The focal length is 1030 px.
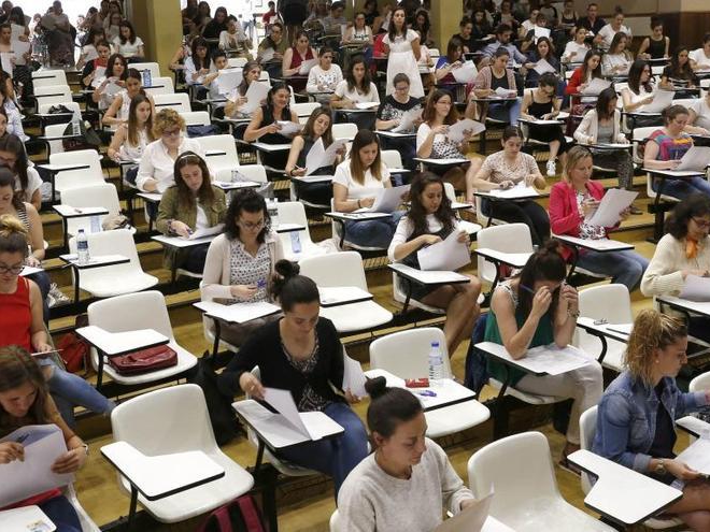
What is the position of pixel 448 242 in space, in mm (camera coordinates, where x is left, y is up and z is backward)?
(-491, 125, -5435)

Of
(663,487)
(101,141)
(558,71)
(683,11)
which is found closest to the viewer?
(663,487)

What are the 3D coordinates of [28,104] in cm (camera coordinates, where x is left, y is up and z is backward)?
(345, 170, -1086)

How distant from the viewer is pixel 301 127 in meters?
8.30

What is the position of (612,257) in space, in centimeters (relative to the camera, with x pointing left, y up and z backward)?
(-156, 5, -624)

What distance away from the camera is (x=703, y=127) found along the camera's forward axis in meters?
9.14

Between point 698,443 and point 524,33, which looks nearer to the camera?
point 698,443

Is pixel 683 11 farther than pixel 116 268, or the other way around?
pixel 683 11

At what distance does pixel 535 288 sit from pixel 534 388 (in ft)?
1.57

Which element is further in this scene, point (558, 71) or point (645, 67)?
point (558, 71)

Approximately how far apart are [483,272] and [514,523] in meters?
2.74

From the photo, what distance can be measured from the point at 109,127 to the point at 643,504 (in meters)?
6.99

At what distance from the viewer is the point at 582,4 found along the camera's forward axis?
1757 cm

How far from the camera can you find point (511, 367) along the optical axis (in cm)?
459

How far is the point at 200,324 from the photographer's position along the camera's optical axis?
244 inches

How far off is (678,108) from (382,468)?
5.60 m

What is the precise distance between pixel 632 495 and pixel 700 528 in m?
0.43

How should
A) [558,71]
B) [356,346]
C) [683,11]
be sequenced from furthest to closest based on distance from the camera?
[683,11] > [558,71] > [356,346]

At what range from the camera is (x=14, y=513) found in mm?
3215

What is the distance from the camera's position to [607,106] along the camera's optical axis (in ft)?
27.7

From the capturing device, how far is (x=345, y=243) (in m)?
6.57

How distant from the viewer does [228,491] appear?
3.73 metres

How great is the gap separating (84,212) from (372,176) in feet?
6.24
